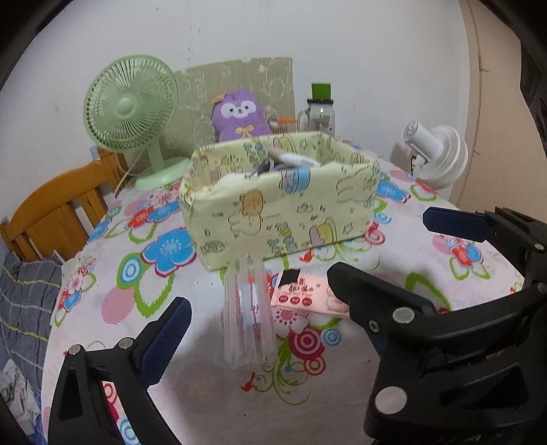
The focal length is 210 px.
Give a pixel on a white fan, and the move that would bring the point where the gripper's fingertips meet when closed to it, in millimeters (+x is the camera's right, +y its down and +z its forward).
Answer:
[434, 154], offset (591, -350, 442)

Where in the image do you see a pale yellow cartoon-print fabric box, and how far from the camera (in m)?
(273, 219), 0.192 m

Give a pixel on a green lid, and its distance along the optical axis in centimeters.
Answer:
(321, 92), 43.5 centimeters

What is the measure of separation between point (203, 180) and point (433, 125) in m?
1.087

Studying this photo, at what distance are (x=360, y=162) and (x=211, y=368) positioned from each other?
0.250 metres

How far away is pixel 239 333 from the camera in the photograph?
0.480 ft

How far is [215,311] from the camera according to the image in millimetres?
186

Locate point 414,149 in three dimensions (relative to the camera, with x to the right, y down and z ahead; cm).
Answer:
(51.6, -33.2, 60.8)

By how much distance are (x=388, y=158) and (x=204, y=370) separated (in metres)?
0.951

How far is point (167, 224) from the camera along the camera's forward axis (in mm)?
306

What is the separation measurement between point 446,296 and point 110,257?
0.449 metres

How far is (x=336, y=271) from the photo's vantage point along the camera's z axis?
0.293 feet

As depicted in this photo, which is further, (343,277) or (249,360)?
(249,360)

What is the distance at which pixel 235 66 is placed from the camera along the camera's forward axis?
44.5 centimetres

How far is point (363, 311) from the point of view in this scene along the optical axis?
2.54 inches

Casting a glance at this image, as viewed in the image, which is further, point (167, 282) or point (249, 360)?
point (167, 282)

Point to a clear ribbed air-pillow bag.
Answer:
[247,311]

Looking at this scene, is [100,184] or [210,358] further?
[100,184]

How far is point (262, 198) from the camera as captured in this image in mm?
174

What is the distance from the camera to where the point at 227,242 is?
0.192 meters

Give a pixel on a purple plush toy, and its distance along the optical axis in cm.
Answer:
(239, 116), 45.6 cm

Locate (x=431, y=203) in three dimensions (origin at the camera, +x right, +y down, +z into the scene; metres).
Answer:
(0.284, -0.065, 0.303)

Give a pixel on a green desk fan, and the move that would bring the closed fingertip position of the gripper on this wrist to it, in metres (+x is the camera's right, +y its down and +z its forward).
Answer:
(133, 116), offset (-0.274, -0.271, 0.154)
